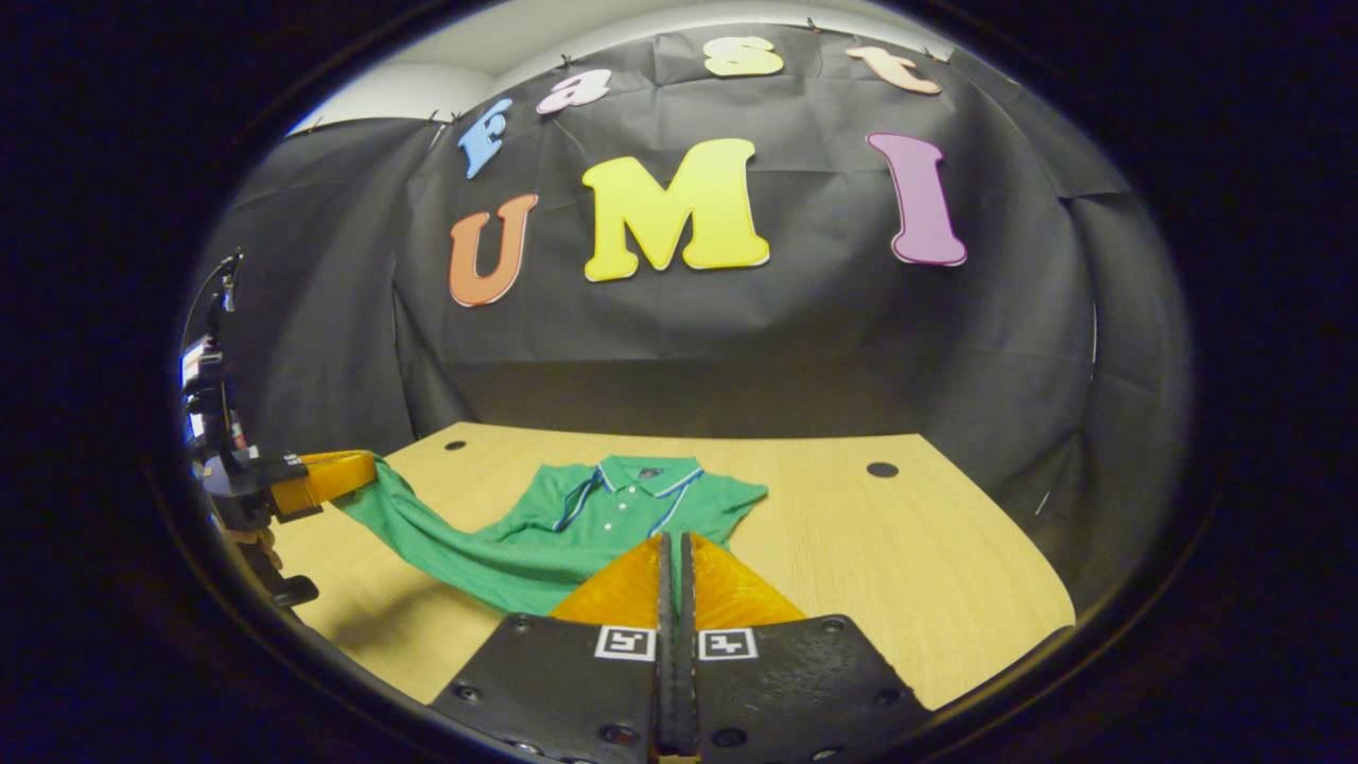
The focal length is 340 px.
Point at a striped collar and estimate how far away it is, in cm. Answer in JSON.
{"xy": [620, 468], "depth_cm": 51.2}
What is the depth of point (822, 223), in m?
0.463
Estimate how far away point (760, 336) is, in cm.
53.9
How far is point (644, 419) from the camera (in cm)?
65.4
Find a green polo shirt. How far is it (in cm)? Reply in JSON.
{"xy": [591, 510], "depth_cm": 41.1}
